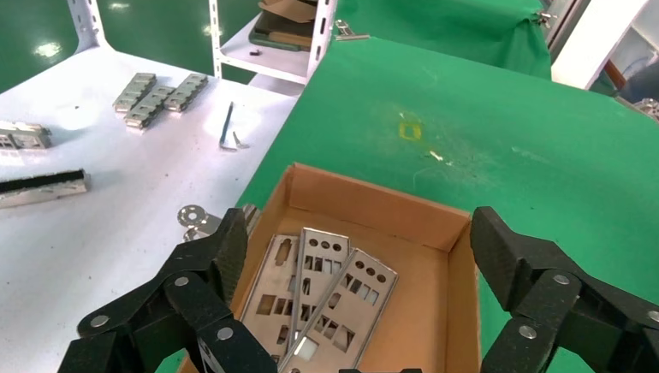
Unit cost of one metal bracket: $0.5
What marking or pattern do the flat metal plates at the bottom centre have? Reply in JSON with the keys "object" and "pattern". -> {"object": "flat metal plates", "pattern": "round and rectangular cut-out holes"}
the box at [371, 200] or the spot at pixel [475, 23] nearer to camera -> The box at [371, 200]
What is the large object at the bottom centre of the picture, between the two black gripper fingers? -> It is an open cardboard box.
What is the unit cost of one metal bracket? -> One metal bracket costs $0.5.
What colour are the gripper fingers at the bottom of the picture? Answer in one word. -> Black
